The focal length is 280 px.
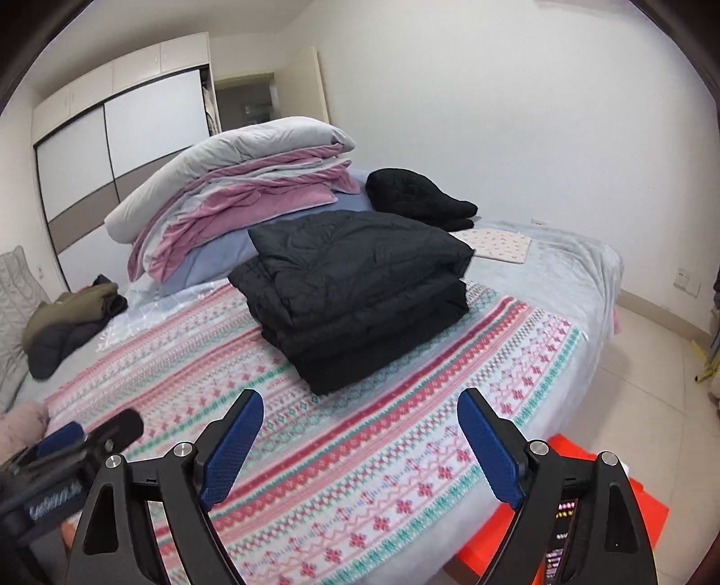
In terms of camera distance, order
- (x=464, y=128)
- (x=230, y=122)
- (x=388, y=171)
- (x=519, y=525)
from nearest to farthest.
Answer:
(x=519, y=525), (x=388, y=171), (x=464, y=128), (x=230, y=122)

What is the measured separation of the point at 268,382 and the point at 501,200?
4.978ft

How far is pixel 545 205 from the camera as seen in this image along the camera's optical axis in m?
1.120

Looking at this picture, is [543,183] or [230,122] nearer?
[543,183]

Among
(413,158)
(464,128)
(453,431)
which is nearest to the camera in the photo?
(453,431)

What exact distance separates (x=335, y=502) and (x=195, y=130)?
2581 millimetres

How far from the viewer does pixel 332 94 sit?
73.96 inches

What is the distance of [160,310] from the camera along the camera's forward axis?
730 millimetres

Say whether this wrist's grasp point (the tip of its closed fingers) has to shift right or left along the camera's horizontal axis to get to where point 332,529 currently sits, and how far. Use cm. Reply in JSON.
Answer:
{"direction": "left", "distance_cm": 3.0}

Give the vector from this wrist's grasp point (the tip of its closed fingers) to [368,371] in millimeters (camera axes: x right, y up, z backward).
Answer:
(10, -44, -260)

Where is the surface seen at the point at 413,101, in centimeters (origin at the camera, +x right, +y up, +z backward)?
(34.6, 139.8, -138.4)

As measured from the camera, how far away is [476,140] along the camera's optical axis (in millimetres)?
1228

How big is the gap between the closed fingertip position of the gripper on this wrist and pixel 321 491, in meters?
0.204

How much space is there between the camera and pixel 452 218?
84.6cm

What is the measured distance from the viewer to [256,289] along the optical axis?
37.4cm

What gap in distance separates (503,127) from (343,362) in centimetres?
147.7

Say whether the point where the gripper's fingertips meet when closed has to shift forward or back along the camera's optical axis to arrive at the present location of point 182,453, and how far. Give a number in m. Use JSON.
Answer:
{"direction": "back", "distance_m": 0.064}

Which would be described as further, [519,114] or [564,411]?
[519,114]

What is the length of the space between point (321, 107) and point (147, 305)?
2.308 meters

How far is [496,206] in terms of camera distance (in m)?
1.372

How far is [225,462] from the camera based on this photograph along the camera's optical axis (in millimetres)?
73

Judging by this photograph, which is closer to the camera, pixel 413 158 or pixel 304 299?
pixel 304 299

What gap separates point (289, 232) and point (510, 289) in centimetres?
45.6

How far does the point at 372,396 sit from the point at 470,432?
0.887ft

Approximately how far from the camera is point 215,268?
812 millimetres

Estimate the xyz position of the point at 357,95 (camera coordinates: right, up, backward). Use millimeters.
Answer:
(-24, 1759, -1692)

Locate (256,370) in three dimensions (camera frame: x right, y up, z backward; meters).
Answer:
(-0.177, -0.093, -0.436)
